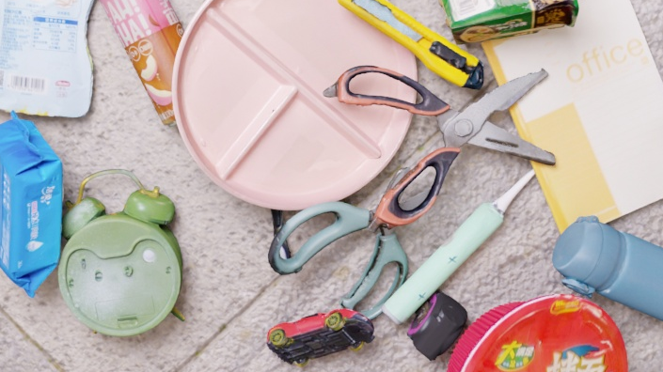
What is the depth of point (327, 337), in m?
0.810
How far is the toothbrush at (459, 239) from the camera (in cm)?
82.2
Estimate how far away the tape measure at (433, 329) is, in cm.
81.9
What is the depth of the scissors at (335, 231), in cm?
80.7
